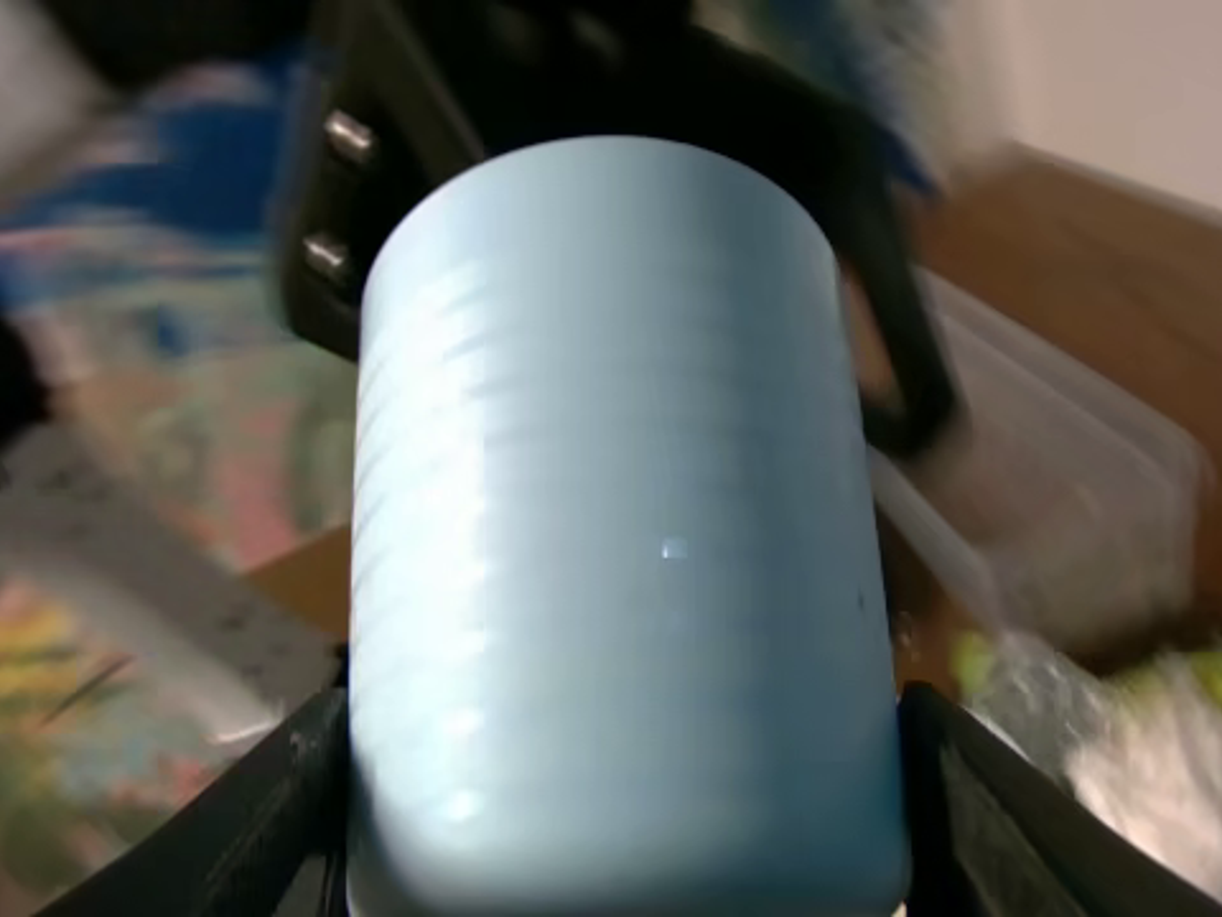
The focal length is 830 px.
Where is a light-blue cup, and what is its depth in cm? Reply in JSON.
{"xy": [627, 689], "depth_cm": 7.9}
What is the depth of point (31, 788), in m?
1.237
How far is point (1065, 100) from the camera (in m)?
0.849
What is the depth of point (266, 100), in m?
0.830
